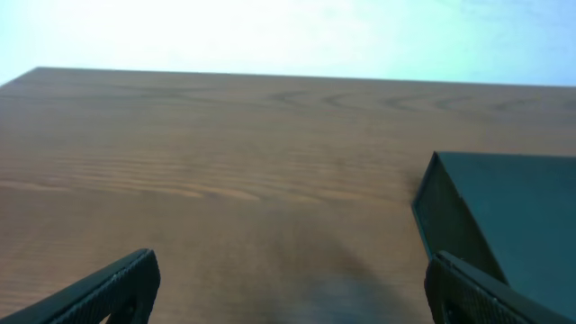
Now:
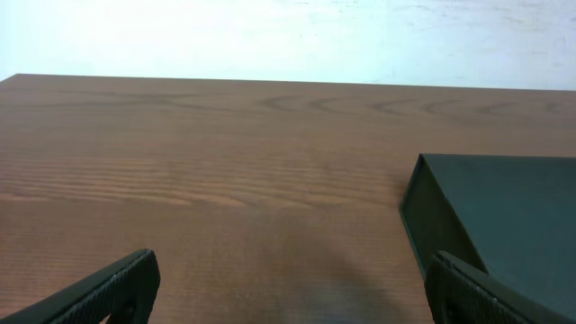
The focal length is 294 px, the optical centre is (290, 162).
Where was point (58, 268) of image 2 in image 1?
[79, 255]
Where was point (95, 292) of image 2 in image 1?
on the gripper
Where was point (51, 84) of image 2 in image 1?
[70, 77]
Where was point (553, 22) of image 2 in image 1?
out of view
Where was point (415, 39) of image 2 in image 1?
[430, 34]
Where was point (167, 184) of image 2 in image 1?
[182, 177]
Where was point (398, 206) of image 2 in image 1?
[410, 203]
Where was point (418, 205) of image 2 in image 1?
[430, 203]
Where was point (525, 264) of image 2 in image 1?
[539, 264]
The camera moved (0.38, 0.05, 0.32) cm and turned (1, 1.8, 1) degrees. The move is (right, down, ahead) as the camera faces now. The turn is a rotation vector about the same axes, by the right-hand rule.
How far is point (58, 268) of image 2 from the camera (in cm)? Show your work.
Same point in image 1: (79, 255)
Lens distortion: small
Corrected for the turn = (79, 255) rotated by (-1, -1.8, -1) degrees = (65, 267)
Parallax in x = 65 - 58 = 7 px, too small to triangulate
Depth by eye ~ 26.0 cm
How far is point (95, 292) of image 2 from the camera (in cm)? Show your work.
Same point in image 1: it moves with the camera, so can't triangulate
Depth by eye ~ 6.7 cm
